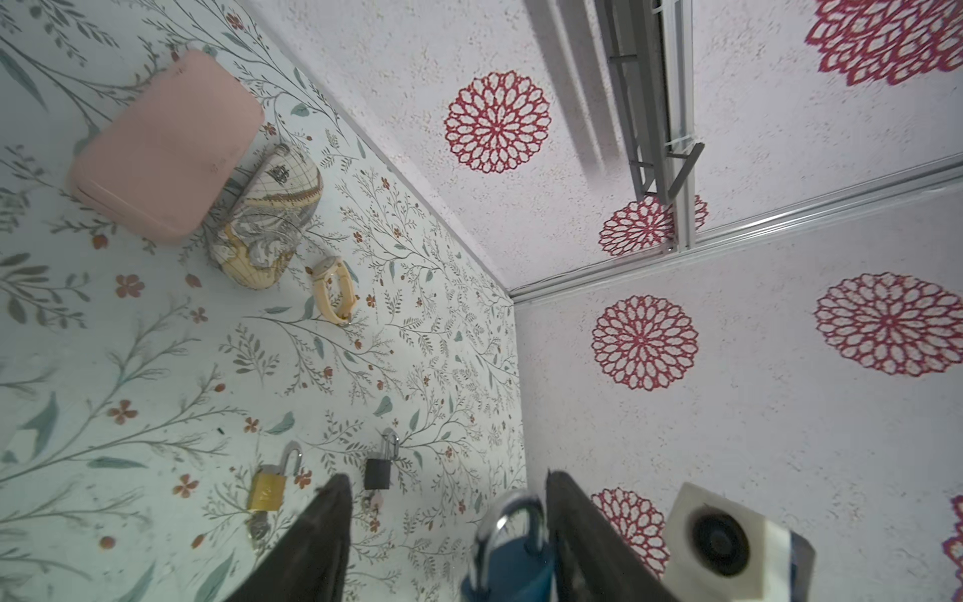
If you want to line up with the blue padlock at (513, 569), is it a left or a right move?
Right, judging by the image.
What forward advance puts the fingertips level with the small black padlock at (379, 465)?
19.5 cm or so.
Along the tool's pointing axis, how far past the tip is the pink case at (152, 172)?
About 19.0 cm, forward only.
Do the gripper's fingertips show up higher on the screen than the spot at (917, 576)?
Yes.
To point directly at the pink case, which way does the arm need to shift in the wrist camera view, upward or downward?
Up, as the camera sees it.
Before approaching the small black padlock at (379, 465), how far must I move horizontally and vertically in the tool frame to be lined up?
Shift 7.8 cm left and 23.3 cm down.
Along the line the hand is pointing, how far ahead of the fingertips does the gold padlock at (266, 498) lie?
11.4 cm from the fingertips.
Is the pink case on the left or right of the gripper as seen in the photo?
Left.
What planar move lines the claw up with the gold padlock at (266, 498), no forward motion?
Shift it 14.7 cm left and 16.7 cm down.
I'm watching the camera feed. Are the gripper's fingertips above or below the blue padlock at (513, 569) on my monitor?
In the shot, the gripper's fingertips are above the blue padlock at (513, 569).
